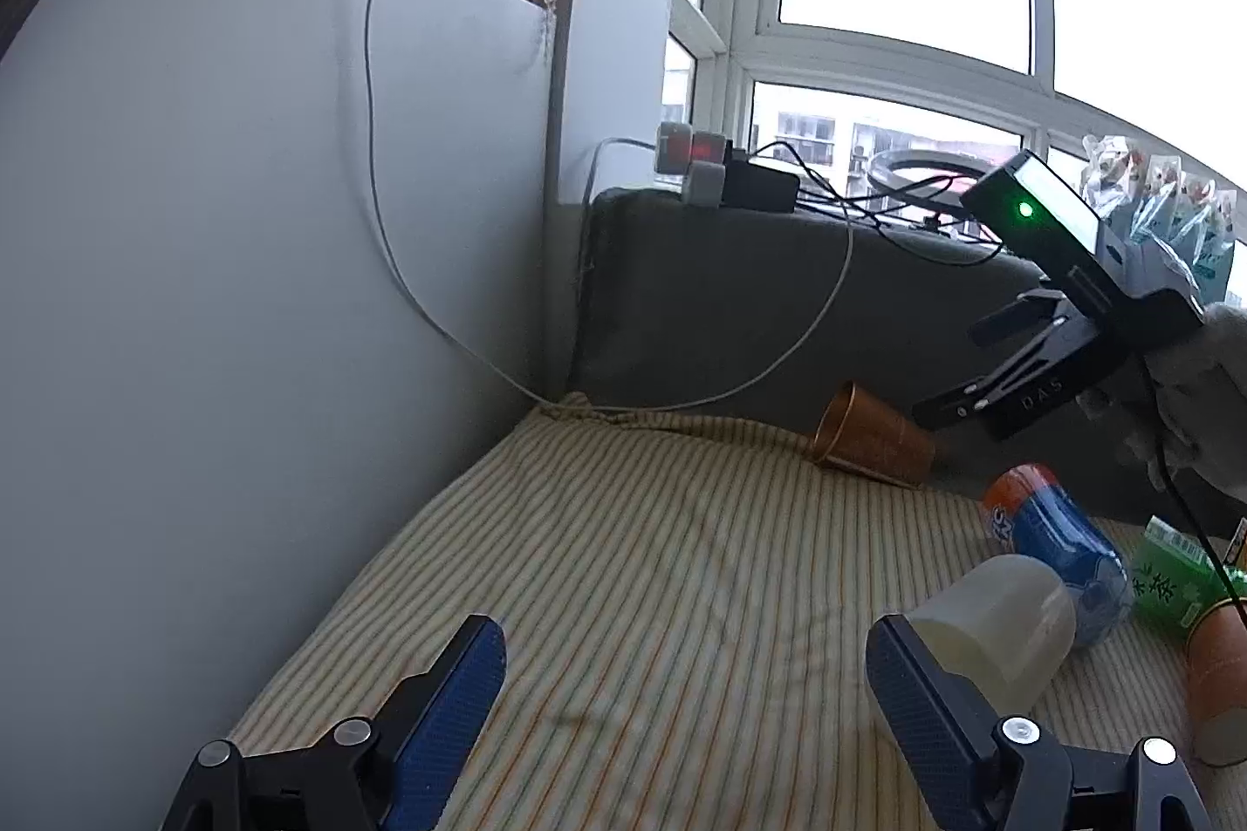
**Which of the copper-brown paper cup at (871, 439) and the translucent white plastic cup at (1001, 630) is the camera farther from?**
the copper-brown paper cup

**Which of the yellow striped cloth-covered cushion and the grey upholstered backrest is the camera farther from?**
the grey upholstered backrest

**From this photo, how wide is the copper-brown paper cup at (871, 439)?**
5.7 cm

